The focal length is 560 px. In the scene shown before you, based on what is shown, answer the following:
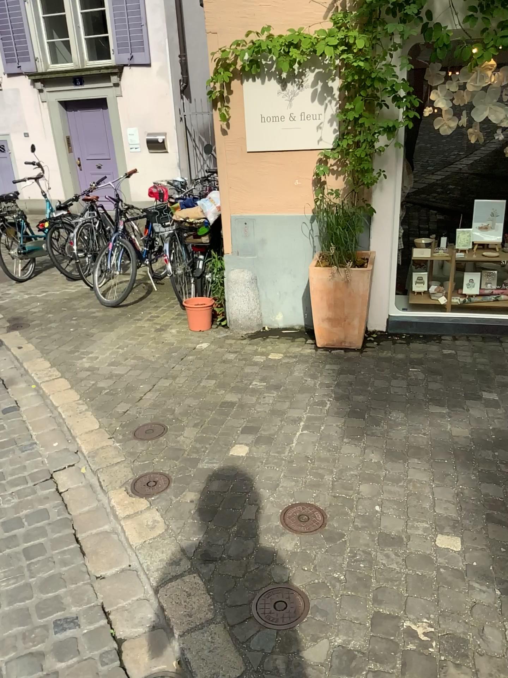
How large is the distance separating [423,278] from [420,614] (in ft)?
10.4

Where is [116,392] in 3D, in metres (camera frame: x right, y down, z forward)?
(-0.85, 0.37, 3.49)

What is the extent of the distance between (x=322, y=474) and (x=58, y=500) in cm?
120

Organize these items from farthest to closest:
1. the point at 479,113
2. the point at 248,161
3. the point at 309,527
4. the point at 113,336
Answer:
the point at 113,336 > the point at 248,161 > the point at 479,113 > the point at 309,527

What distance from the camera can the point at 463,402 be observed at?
316 centimetres

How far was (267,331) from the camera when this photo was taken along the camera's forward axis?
14.8 feet

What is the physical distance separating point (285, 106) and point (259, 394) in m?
1.97

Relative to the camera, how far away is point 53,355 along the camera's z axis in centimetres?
419

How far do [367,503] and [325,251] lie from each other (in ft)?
6.17

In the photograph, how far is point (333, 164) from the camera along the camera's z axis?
394 centimetres

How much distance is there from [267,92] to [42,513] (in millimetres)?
2949

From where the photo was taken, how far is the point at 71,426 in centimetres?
316

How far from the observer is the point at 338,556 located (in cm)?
203

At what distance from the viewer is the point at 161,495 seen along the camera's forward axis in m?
2.44

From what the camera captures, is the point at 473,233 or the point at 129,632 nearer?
the point at 129,632

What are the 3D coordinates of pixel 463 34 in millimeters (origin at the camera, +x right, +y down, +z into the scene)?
(1260, -1779, 3373)

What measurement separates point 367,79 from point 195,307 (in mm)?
2090

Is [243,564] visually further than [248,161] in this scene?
No

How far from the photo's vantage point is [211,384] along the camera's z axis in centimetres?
354

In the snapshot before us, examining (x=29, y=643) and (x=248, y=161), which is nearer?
(x=29, y=643)

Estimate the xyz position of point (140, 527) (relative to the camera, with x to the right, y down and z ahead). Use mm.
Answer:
(-451, 782, 2254)

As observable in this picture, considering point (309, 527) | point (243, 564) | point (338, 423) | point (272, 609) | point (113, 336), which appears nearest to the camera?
point (272, 609)

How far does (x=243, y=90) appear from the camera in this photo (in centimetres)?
384
